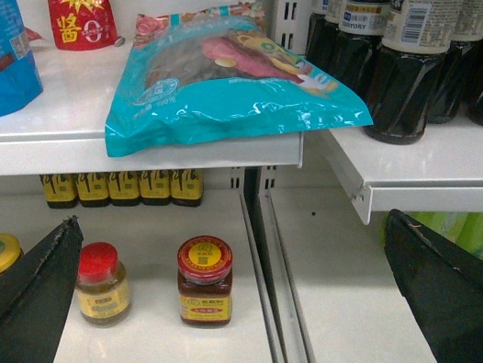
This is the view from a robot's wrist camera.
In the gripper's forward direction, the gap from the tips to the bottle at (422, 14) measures 27.8 centimetres.
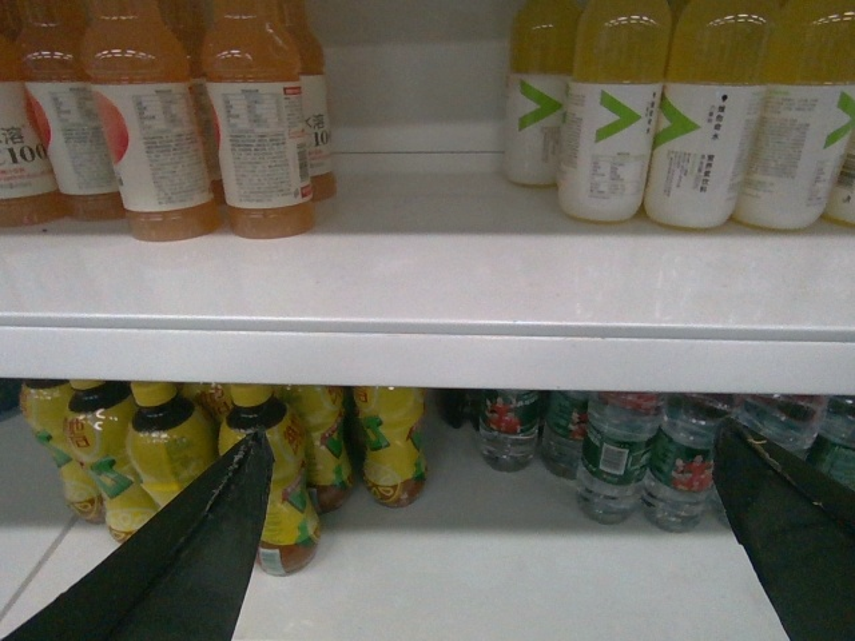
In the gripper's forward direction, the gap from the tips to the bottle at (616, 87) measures 32.5 centimetres.
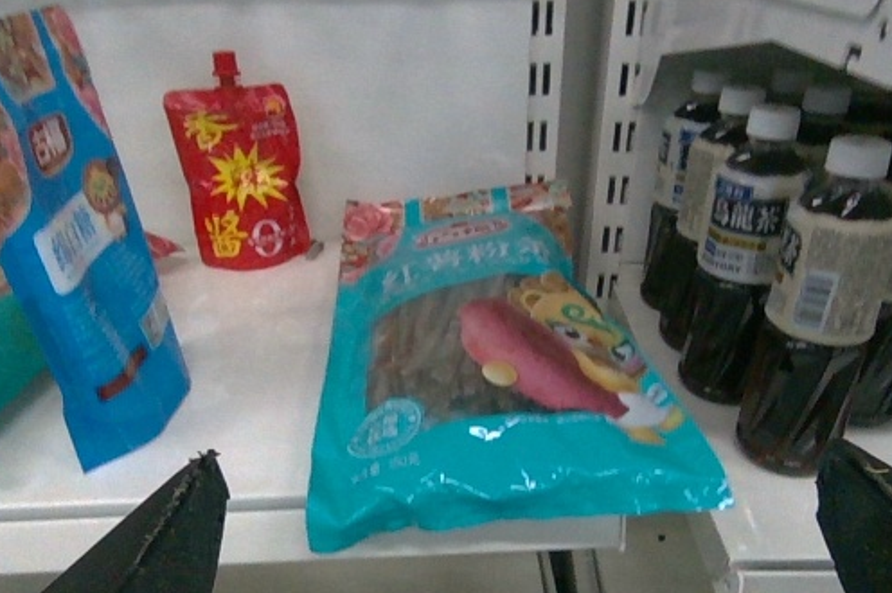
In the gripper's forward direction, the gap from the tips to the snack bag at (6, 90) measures 26.8 centimetres.
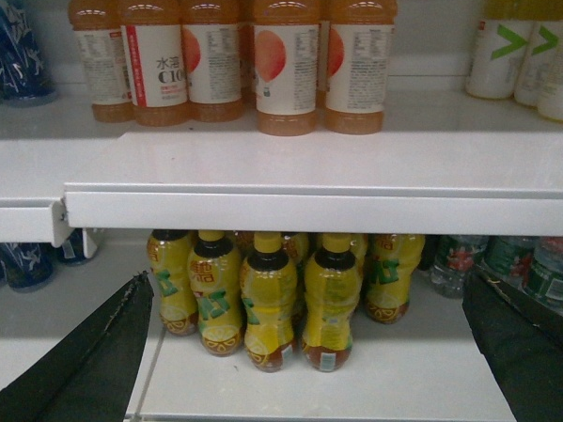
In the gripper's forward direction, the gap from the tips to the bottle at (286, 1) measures 31.2 centimetres.
